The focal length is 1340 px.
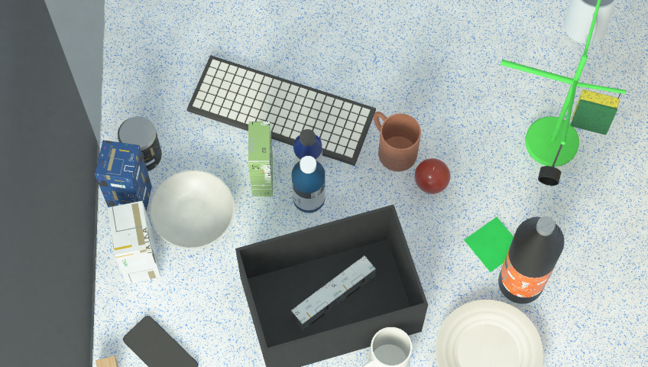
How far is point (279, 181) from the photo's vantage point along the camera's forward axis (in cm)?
265.2

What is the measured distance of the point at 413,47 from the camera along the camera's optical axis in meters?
2.77

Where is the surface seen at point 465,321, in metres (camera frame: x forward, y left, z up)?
(2.533, -0.267, -0.260)

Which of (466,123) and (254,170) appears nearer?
(254,170)

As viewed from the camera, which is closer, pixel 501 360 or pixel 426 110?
pixel 501 360

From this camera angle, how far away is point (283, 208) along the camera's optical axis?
8.631 ft

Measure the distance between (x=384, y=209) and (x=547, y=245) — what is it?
31.1 centimetres

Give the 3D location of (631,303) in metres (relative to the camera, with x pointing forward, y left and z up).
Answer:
(2.558, -0.586, -0.228)

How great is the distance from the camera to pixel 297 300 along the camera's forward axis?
2555 millimetres

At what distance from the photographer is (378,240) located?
259.4cm

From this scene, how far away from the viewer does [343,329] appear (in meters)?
2.36

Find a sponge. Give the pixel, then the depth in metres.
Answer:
(594, 112), 2.465 metres

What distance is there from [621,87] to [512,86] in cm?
22.2

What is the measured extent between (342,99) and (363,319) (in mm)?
459

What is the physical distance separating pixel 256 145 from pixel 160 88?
33.2 cm

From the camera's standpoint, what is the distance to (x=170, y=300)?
2.56 m

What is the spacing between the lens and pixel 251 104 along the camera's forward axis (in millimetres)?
2698

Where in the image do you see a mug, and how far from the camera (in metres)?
[584,17], 2.405 metres

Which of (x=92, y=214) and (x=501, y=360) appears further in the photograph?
(x=92, y=214)
